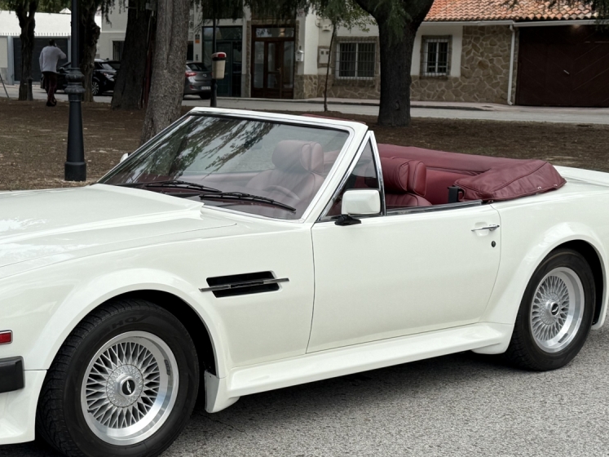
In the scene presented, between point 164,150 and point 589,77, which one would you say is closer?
point 164,150

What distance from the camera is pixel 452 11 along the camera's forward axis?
47684mm

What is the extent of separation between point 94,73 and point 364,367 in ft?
135

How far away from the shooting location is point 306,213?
503cm

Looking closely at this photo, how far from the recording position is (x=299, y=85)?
1903 inches

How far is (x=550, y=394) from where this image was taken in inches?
229

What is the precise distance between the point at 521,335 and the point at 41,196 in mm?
2612

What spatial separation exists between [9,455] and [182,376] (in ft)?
2.64

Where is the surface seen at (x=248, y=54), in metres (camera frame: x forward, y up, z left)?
(49.75, 7.73, 2.51)

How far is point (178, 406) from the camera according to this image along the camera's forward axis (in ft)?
14.8

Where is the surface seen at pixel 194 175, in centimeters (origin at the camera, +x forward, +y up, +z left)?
(552, 27, 55)

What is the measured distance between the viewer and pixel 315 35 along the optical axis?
158 feet

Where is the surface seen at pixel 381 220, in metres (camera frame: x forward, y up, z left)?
(5.25, 0.04, -0.36)

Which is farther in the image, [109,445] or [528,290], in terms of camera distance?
[528,290]

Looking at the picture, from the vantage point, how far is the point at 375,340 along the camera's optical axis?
5.27m

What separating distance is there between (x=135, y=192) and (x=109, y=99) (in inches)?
1432

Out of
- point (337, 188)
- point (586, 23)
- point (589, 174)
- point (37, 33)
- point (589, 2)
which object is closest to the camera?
point (337, 188)

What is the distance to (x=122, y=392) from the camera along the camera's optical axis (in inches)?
171

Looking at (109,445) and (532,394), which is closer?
(109,445)

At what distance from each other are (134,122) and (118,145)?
20.0ft

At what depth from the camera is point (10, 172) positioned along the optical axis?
1483 centimetres

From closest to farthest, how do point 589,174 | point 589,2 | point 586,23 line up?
1. point 589,174
2. point 589,2
3. point 586,23

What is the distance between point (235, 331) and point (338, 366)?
0.63m
